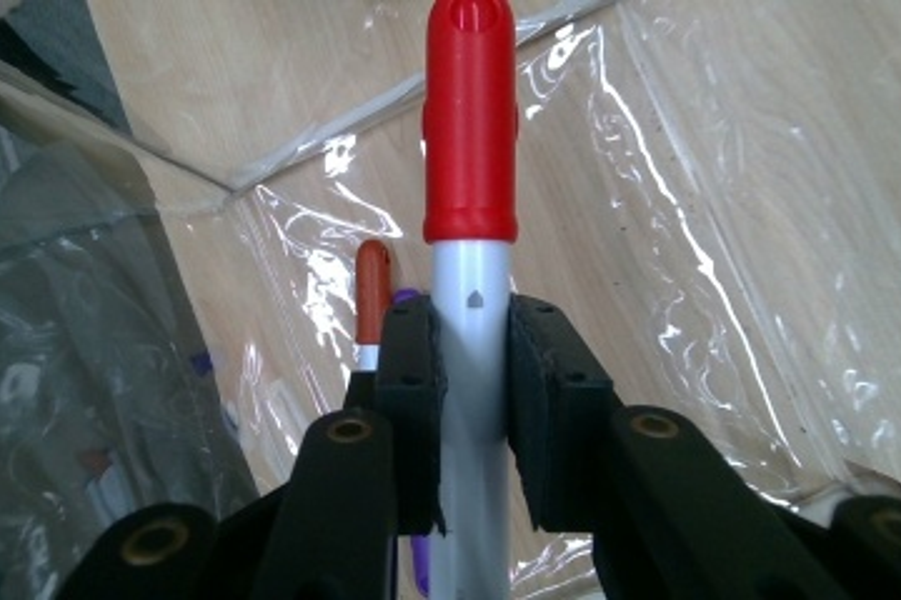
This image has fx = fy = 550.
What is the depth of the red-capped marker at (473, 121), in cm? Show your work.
Physical size ≈ 1.8 cm
Edge pixels: (421, 121), (516, 121)
Apparent size = 516 - 421 = 95 px
Distance from the camera = focal length * physical size / apparent size = 550 * 1.8 / 95 = 10.4 cm
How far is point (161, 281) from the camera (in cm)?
27.2
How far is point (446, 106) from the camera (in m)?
0.099
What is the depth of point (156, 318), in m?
0.276
